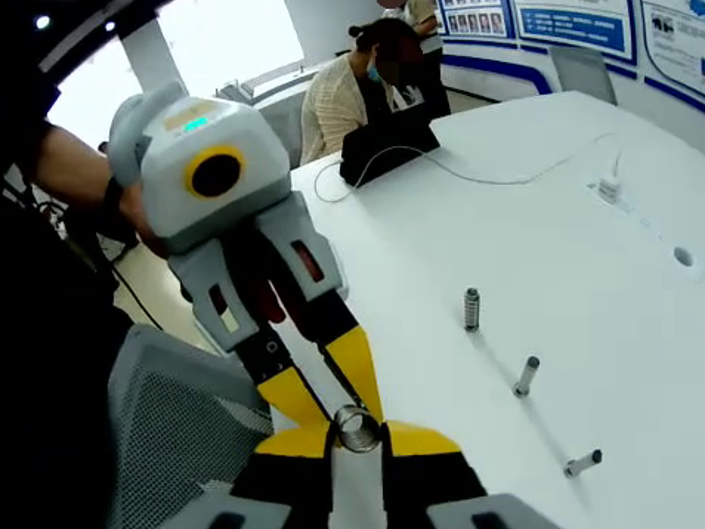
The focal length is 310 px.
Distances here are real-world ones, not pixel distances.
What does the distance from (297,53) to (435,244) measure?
436.9 centimetres

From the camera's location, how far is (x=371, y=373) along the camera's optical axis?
0.14 meters

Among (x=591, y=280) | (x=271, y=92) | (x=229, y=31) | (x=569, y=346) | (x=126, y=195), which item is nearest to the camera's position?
(x=126, y=195)

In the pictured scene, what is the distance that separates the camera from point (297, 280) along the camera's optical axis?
150mm

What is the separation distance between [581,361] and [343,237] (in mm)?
374

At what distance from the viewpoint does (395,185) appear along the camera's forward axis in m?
0.56

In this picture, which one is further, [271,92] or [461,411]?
[271,92]

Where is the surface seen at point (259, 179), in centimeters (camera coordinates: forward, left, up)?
(13.6, 4.3, 4.0)

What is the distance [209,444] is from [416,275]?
0.31 meters

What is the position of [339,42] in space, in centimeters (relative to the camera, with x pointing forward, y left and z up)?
(360.7, 20.6, 317.3)

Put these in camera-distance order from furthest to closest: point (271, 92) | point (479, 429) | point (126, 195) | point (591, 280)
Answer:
point (271, 92), point (591, 280), point (479, 429), point (126, 195)

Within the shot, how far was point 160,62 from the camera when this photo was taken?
2.94m

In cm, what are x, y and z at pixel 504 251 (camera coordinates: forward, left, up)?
(37.2, -19.8, 1.8)

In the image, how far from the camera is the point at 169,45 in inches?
111.62

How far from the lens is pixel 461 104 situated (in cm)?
292.1

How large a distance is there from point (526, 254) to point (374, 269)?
8.07 inches

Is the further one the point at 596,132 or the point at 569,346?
the point at 596,132

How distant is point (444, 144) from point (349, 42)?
4.21 metres

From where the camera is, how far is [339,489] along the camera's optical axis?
22.4 centimetres

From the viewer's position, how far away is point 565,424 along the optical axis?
8.01 inches

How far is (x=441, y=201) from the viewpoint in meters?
0.49

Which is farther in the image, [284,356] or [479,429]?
[479,429]

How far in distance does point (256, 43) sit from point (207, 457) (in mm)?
4551
